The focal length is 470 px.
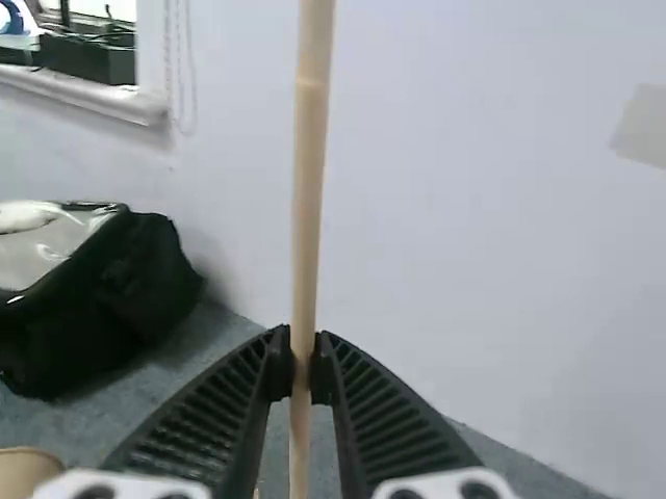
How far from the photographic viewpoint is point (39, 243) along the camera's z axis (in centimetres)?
54.5

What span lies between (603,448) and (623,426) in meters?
0.036

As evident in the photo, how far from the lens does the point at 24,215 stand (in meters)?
0.595

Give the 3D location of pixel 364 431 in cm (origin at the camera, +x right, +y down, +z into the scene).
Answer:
(0.4, 3.5, 9.1)

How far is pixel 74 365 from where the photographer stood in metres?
0.511

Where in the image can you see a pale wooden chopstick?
(310,155)

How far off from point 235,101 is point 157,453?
57.9 centimetres

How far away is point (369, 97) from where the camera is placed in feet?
1.675

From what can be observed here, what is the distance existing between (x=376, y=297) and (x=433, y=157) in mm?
189

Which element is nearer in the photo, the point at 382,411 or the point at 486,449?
the point at 382,411

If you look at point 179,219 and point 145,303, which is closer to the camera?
point 145,303

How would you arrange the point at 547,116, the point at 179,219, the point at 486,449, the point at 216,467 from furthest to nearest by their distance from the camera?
the point at 179,219 > the point at 486,449 > the point at 547,116 > the point at 216,467

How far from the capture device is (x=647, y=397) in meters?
0.461

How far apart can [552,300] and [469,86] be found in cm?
23.0

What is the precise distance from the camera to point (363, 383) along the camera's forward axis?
104mm

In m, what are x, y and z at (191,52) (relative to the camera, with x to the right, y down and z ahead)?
(-0.199, -0.257, 0.614)

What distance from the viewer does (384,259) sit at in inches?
22.11

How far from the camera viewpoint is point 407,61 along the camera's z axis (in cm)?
47.9
